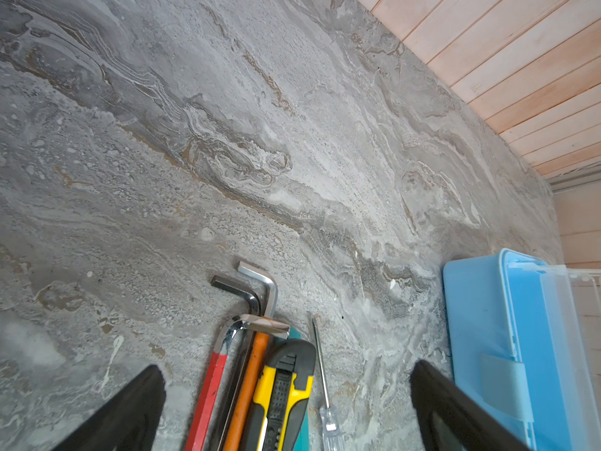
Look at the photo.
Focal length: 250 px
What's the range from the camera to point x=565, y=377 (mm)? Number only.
308
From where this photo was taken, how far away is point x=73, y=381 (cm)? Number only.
13.8
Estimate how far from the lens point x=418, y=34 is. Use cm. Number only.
45.6
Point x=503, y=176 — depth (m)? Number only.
0.552
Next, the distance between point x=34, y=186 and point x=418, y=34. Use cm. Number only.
55.7
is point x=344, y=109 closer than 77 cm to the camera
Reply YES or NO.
YES
